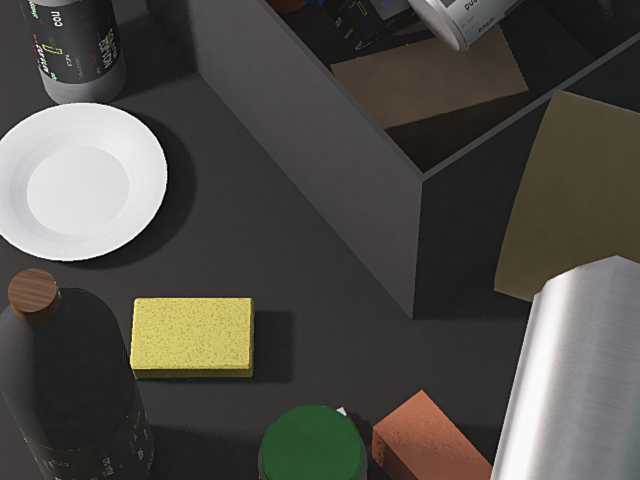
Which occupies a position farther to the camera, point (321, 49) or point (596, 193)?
point (321, 49)

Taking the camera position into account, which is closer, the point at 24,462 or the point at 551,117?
the point at 551,117

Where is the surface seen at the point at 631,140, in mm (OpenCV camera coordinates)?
(113, -36, 553)

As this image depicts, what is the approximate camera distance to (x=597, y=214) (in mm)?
545

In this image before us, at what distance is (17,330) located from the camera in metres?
0.958

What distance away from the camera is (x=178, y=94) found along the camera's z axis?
4.536ft

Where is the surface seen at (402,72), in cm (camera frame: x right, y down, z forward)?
(6.8, -13.9, 126.5)

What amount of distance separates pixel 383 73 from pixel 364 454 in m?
0.333

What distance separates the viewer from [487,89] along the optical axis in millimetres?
1255

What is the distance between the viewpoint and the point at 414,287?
121.6cm

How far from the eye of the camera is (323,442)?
109.3 cm

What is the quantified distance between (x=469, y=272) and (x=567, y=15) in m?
0.278

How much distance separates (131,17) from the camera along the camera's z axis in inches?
56.14

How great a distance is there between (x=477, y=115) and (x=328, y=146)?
14.1 centimetres

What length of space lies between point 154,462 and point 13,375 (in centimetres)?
22.7

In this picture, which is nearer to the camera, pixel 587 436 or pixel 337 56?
pixel 587 436

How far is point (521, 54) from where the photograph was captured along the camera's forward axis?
139.3 centimetres
